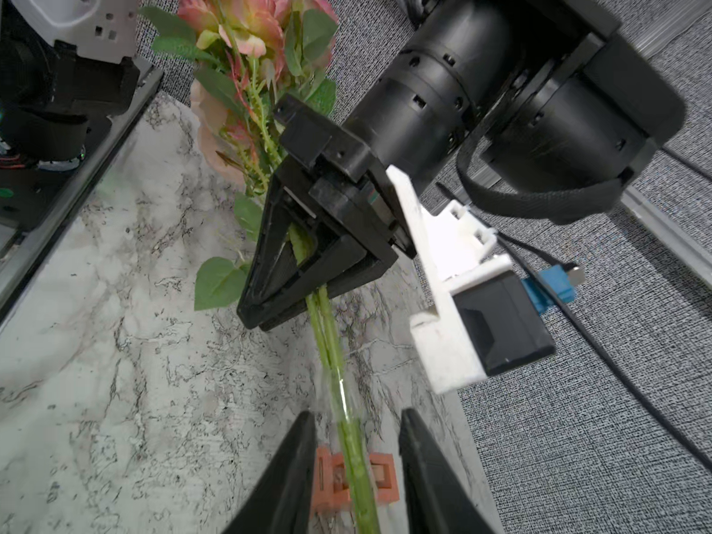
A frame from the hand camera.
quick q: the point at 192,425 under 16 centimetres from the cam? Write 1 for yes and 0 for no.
0

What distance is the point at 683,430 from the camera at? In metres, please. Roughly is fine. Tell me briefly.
From the viewpoint of this photo, the point at 683,430 is 0.43 metres away.

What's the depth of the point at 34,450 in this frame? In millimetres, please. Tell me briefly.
From where the picture was taken, the point at 34,450 is about 225 millimetres away.

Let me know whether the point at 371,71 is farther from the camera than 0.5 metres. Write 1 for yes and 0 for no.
1

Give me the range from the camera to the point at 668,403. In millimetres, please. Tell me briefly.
In this image, the depth of the point at 668,403 is roughly 455 millimetres.

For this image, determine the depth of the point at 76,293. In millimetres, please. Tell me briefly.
From the lens, the point at 76,293 is about 292 millimetres away.

